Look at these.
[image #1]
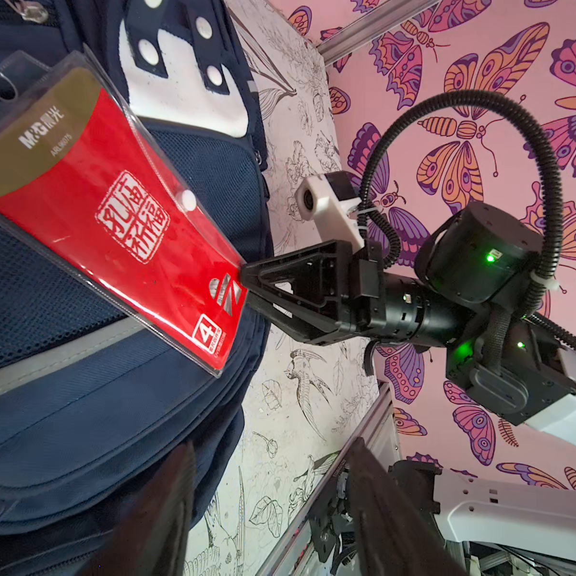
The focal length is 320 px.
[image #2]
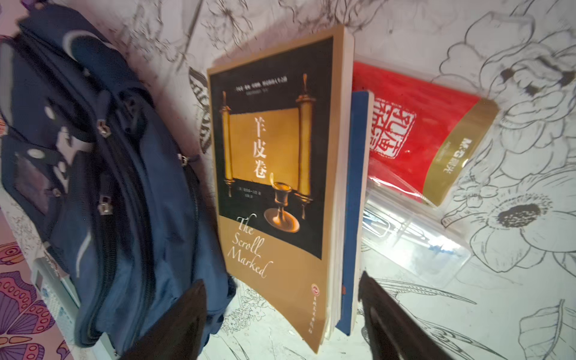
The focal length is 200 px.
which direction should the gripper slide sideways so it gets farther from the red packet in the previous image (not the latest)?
right
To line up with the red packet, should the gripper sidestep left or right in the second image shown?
right
